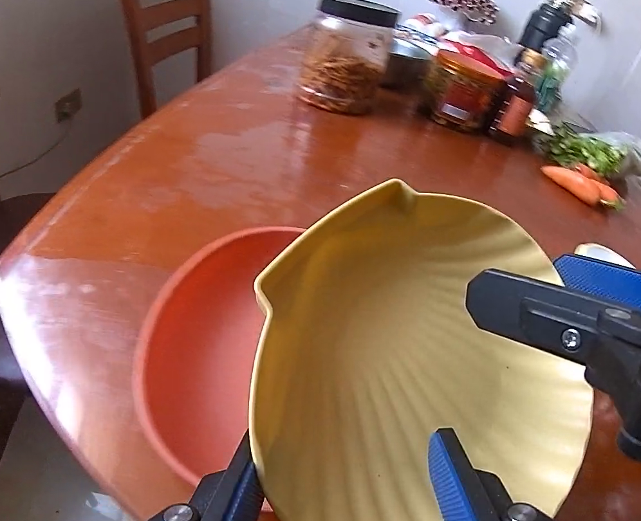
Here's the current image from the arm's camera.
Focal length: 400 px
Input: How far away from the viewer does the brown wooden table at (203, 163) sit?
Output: 32.3 centimetres
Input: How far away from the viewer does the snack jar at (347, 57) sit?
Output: 40.3 centimetres
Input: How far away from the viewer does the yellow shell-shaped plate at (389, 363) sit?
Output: 14.4 centimetres
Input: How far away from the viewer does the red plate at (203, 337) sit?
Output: 18.9 centimetres
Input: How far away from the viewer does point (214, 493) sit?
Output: 7.8 centimetres
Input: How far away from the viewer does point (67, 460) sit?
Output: 71.4 centimetres
